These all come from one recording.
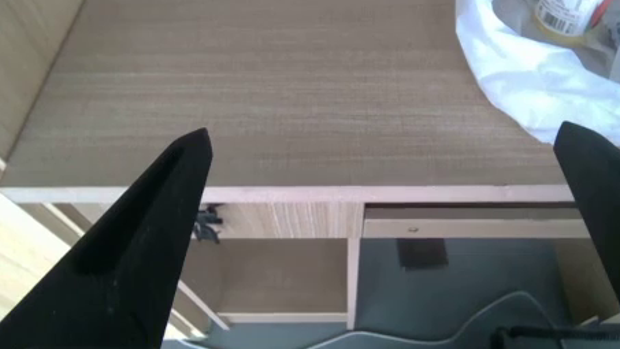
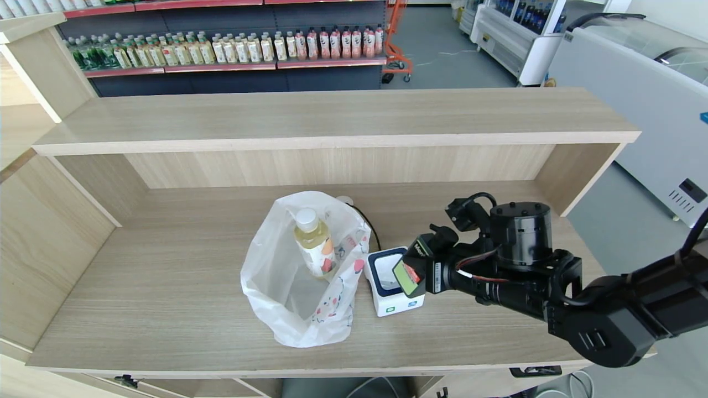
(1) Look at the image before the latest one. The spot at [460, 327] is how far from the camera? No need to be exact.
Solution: Maybe 955 millimeters.
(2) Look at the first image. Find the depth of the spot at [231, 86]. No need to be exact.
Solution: 429 millimeters, roughly.
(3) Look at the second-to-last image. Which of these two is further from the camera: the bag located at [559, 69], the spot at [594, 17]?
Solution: It would be the spot at [594, 17].
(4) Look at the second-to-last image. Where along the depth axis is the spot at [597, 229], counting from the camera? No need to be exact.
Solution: Looks like 105 millimeters.
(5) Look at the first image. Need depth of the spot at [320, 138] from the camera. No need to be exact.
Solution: 393 millimeters.
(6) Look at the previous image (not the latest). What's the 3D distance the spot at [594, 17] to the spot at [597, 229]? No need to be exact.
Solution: Roughly 406 millimeters.
